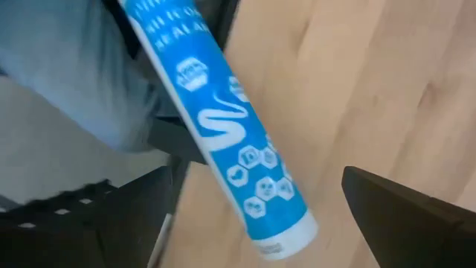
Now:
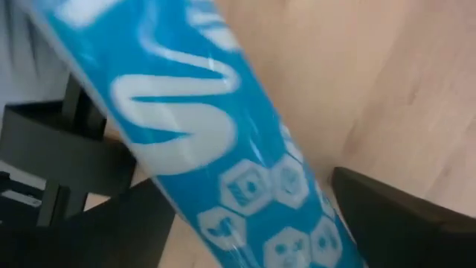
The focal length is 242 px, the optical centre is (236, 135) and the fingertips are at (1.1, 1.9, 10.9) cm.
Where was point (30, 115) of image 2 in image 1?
[167, 120]
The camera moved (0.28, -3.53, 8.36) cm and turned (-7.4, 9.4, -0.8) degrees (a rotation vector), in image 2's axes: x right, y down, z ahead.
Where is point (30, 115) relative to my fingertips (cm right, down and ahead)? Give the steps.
Match in image 1: (167, 120)
Lens distortion: small
With the camera's turn undone = (167, 120) rotated by (7.4, -9.4, 0.8) degrees = (120, 85)
Parallax in x = 120 - 30 = 90 px
Pixels from centre = 120 - 236 = -116 px
Depth = (focal length * move right - pixels from centre * move ahead) / parallax = (242 * 0.28 - (-116) * 8.36) / 90 = (67.76 - (-969.76)) / 90 = 1037.52 / 90 = 11.5 cm
Right of the camera = (x - centre x) * depth / focal length = (30 - 236) * 11.5 / 242 = -9.8 cm
Down from the camera = (y - centre y) * depth / focal length = (115 - 135) * 11.5 / 242 = -1.0 cm
Offset = (right, down, depth) - fingertips = (-9.8, -1.0, 11.5) - (1.1, 1.9, 10.9) = (-10.9, -2.9, 0.6) cm
Is that point where the fingertips would close? no
